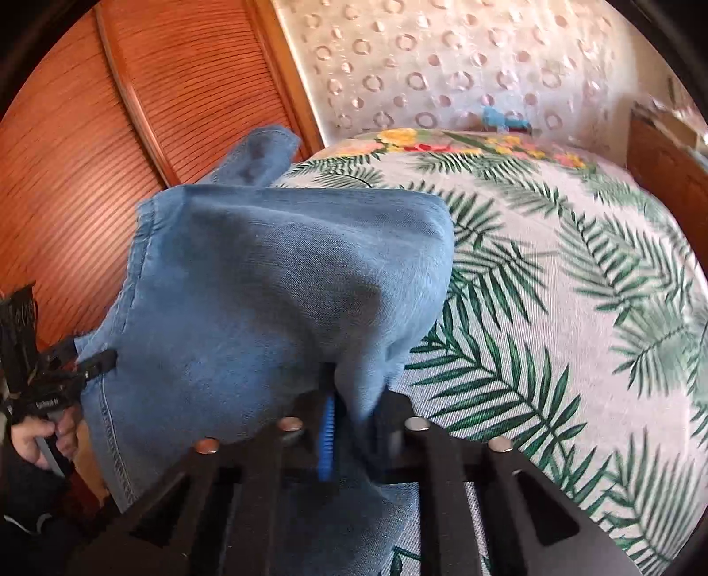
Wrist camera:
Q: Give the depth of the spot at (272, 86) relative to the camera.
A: 82.3 centimeters from the camera.
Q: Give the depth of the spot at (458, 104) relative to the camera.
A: 134.2 centimeters from the camera.
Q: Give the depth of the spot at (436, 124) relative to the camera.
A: 151.6 centimeters from the camera.
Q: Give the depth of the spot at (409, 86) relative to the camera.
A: 137.6 centimeters from the camera.
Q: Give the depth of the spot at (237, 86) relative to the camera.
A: 68.7 centimeters from the camera.
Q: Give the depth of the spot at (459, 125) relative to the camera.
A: 144.8 centimeters from the camera.
